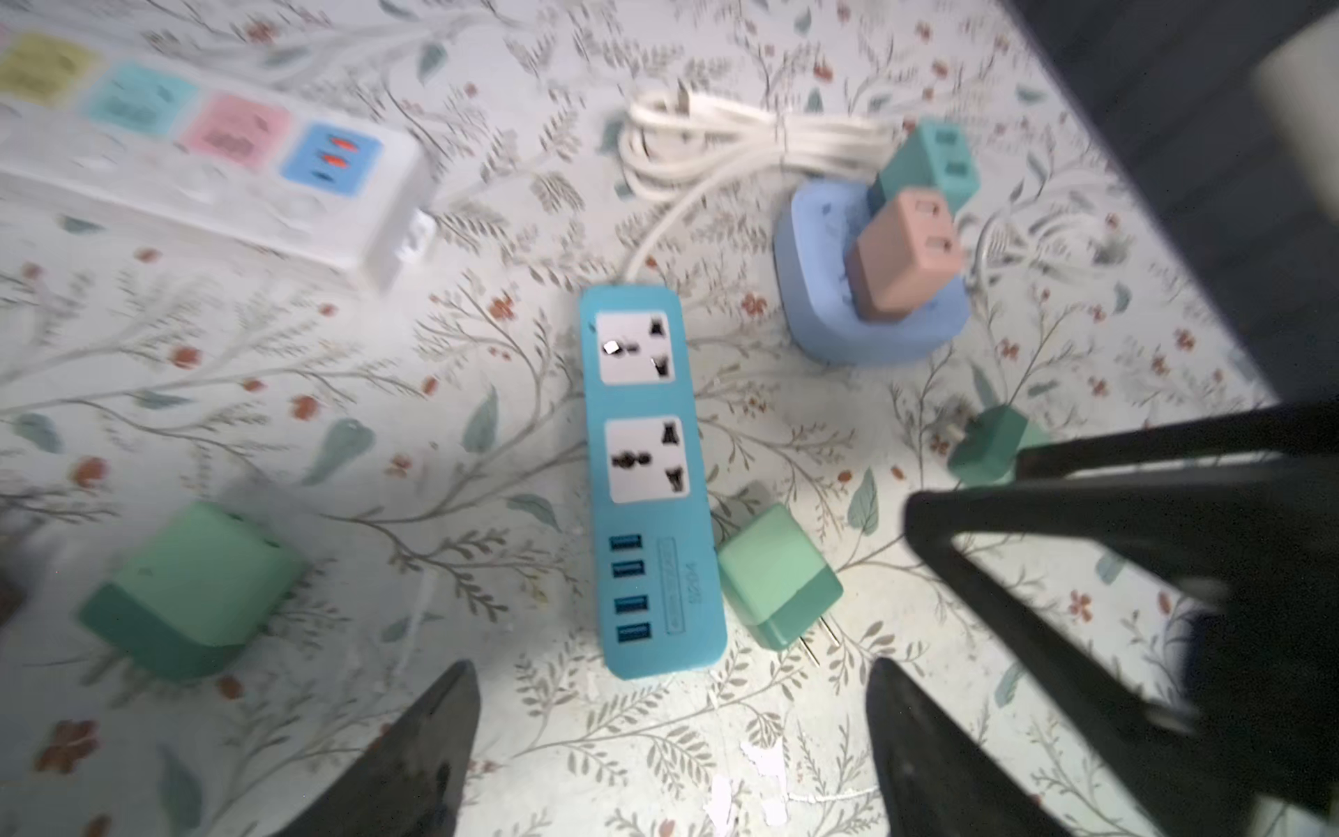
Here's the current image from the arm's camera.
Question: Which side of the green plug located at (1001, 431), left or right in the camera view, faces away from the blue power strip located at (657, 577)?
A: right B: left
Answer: A

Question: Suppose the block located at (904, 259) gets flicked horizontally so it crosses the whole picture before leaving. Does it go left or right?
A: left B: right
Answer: A

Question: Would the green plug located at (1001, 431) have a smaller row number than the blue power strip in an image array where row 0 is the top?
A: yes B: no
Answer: A

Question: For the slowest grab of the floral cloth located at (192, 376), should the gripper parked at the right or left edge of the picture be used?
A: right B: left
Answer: A

